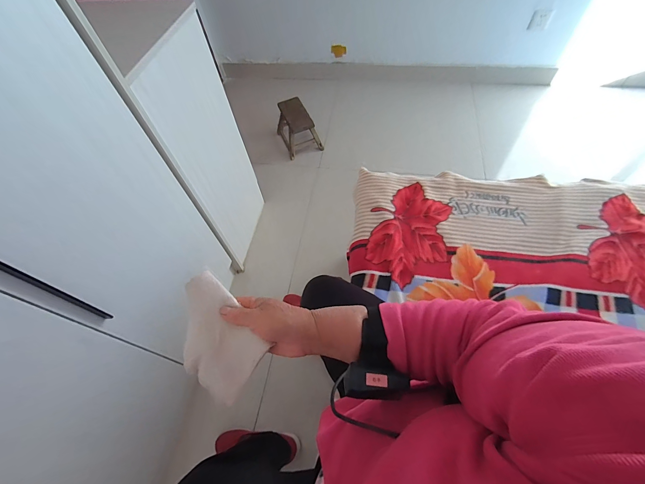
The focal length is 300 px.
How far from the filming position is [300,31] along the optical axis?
5.868 feet

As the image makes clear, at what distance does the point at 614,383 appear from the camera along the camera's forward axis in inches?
6.26

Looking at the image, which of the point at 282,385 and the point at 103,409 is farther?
the point at 282,385

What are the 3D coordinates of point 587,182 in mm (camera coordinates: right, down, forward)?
(726, -164, 821)

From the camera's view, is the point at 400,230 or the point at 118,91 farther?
the point at 400,230

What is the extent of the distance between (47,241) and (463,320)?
61.6cm

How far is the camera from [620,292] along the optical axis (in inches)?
25.76

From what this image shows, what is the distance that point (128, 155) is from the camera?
617 mm

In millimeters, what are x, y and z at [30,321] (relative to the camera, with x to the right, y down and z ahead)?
(-614, 167, 629)

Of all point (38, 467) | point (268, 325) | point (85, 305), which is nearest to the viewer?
point (268, 325)

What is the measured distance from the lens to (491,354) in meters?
0.259

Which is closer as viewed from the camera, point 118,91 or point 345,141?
point 118,91

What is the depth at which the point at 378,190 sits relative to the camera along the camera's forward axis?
2.770ft

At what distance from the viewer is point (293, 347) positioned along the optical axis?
0.372 m

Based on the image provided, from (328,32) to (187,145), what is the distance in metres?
1.433

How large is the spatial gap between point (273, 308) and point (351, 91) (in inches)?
77.75

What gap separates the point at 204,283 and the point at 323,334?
0.176 meters

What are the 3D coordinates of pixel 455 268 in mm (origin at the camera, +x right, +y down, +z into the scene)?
(320, 63, 720)

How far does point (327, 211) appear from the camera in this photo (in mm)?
1410

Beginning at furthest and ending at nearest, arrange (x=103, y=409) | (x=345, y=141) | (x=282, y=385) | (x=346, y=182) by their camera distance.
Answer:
(x=345, y=141)
(x=346, y=182)
(x=282, y=385)
(x=103, y=409)

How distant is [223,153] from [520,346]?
97.1 centimetres

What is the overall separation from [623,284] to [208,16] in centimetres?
226.9

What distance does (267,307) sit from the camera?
379 mm
